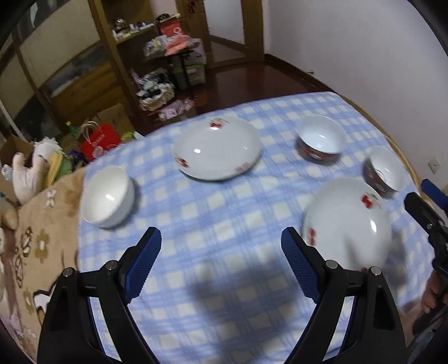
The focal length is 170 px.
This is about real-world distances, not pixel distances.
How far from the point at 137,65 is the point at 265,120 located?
1.275m

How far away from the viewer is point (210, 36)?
1.323 meters

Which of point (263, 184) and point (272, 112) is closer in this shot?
point (263, 184)

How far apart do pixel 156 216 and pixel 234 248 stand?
5.96 inches

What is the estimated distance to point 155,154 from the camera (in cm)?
37.6

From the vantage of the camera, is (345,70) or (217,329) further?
(345,70)

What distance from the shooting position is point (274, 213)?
0.268 metres

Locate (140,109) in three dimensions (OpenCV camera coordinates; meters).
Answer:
(-0.619, -0.553, 1.127)

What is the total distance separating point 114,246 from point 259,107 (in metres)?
0.468

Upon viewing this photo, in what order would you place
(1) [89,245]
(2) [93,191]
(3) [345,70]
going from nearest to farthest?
1. (1) [89,245]
2. (2) [93,191]
3. (3) [345,70]

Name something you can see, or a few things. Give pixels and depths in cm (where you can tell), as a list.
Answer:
- red bag (97, 143): 77.2 cm
- white wall (363, 55)
- blue checked tablecloth (238, 202): 28.1 cm
- plain white bowl (108, 196): 32.3 cm
- brown floral cover (36, 247)
- red-sided bowl (322, 141): 32.6 cm

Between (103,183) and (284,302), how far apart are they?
1.363 ft

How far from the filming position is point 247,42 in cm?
147.4

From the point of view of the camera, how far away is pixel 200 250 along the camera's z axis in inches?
10.02

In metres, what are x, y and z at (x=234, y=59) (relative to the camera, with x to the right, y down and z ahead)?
(0.149, -1.432, 1.641)

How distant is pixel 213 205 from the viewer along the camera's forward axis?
290mm

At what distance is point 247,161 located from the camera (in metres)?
0.319

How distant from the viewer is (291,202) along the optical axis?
0.898 feet
